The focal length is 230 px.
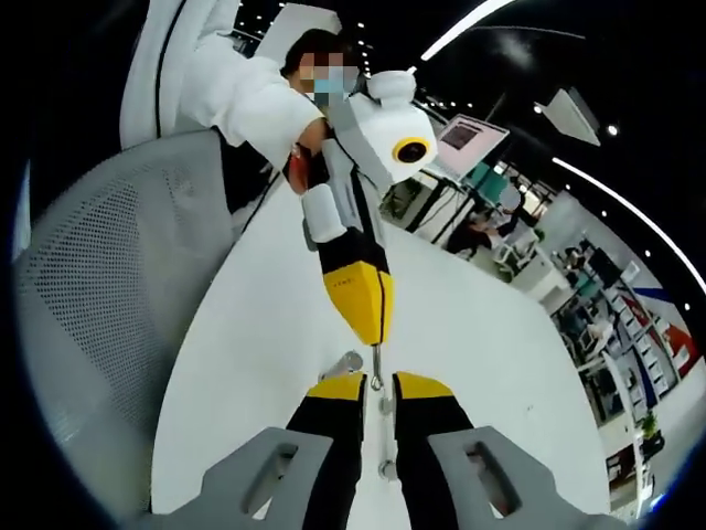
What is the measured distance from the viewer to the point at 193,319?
20.0 centimetres

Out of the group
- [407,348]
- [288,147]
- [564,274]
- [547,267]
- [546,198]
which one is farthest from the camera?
[546,198]

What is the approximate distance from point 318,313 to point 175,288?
18.6cm

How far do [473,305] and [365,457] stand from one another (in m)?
0.44

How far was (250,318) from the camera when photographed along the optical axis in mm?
242

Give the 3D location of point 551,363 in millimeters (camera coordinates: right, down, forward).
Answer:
(591, 302, 532)

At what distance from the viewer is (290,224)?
0.40 metres

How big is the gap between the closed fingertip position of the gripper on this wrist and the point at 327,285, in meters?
0.06

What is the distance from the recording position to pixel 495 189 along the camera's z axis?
5.055 ft

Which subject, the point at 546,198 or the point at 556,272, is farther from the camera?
the point at 546,198

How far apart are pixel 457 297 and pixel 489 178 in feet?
4.92

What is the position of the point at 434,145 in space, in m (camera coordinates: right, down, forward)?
(0.051, -0.095, 0.155)

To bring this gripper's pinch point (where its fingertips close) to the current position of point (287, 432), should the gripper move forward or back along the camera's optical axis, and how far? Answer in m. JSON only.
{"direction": "back", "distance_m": 0.071}

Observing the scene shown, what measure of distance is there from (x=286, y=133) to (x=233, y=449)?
0.938 ft

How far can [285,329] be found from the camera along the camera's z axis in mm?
256

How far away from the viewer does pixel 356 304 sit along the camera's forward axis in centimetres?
12.9

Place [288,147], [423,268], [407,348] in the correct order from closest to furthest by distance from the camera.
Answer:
1. [288,147]
2. [407,348]
3. [423,268]

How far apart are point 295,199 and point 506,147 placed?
1.78 meters

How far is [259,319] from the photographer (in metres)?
0.25

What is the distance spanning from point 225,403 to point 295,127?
25.8 centimetres

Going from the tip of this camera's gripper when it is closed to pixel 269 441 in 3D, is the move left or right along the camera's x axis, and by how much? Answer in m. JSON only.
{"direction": "left", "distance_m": 0.032}

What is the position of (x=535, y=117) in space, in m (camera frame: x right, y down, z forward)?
(2.913, -2.632, 2.582)

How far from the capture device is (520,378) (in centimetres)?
40.2

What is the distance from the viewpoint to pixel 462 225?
222.9cm

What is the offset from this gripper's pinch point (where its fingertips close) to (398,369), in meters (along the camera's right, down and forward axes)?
(0.038, 0.072, 0.166)

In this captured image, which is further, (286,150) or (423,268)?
(423,268)

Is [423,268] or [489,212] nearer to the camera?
[423,268]
